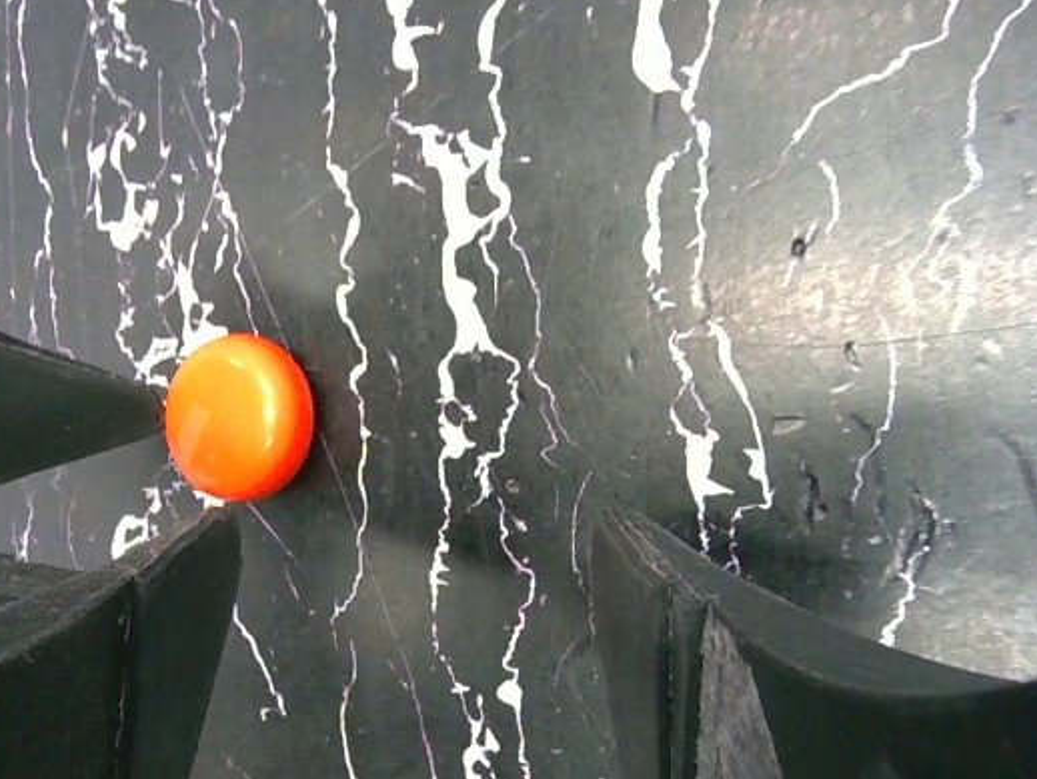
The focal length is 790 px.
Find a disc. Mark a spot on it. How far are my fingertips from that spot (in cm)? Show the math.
Where the fingertips would meet: at (412, 523), depth: about 14.9 cm
Disc: at (239, 417), depth: about 22.1 cm
Forward = object depth - fingertip depth = 22.1 - 14.9 = 7.2 cm
Right of the fingertips: about -5.3 cm
Down from the fingertips: about -2.1 cm
Total distance = sqrt(forward^2 + right^2 + down^2) = sqrt(7.2^2 + (-5.3)^2 + (-2.1)^2) = 9.2 cm
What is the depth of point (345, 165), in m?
0.227
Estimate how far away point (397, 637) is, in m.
0.226
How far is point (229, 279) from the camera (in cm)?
24.9
